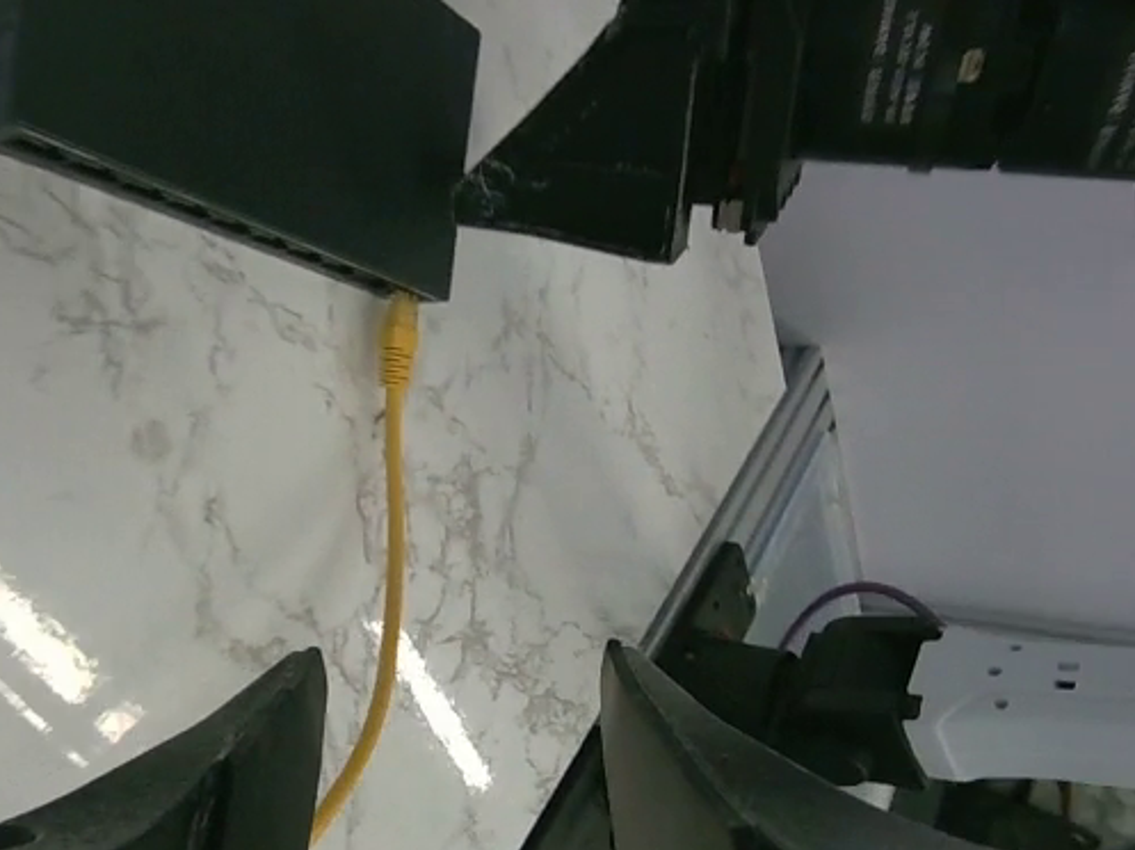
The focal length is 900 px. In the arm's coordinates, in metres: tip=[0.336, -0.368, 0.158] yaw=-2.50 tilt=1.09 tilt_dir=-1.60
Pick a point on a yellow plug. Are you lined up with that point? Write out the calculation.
Yellow plug: pixel (398, 339)
Where the gripper would land if it went straight down: (36, 582)
Offset right in the picture ~ 0.128 m
Offset up in the picture ~ 0.076 m
Picture right, in the arm's axes = (cos(yaw), sin(yaw)) = (cos(-2.50), sin(-2.50)) = (-0.801, -0.598)
Picture up, in the arm's axes = (-sin(yaw), cos(yaw)) = (0.598, -0.801)
Move = offset right * picture right + offset up * picture up = 0.128 * (-0.801, -0.598) + 0.076 * (0.598, -0.801) = (-0.057, -0.137) m
New position = tip + move = (0.336, -0.368) + (-0.057, -0.137) = (0.279, -0.505) m
Length of the move = sqrt((-0.057)**2 + (-0.137)**2) = 0.148 m
Lined up (within 0.02 m)? 0.148 >= 0.02, so no
